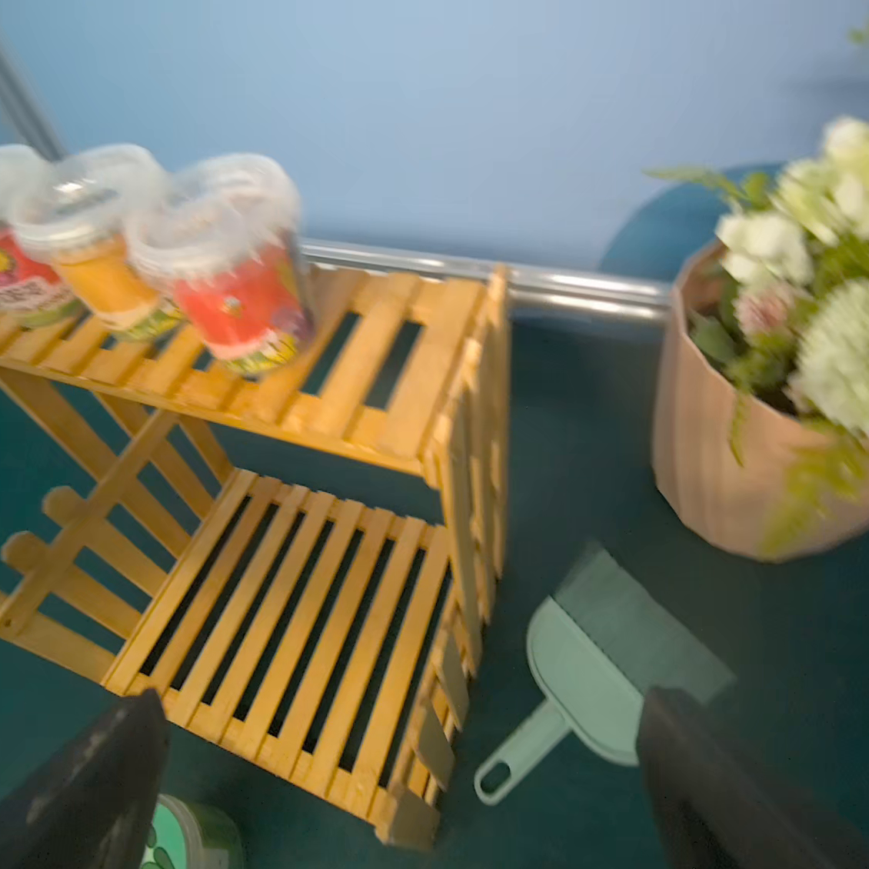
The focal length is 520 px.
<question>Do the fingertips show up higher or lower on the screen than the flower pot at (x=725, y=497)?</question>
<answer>In the 2D image, the fingertips appear lower than the flower pot at (x=725, y=497).</answer>
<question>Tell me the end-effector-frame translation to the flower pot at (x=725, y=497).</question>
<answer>You'd move 241 mm right, 124 mm down and 262 mm forward.</answer>
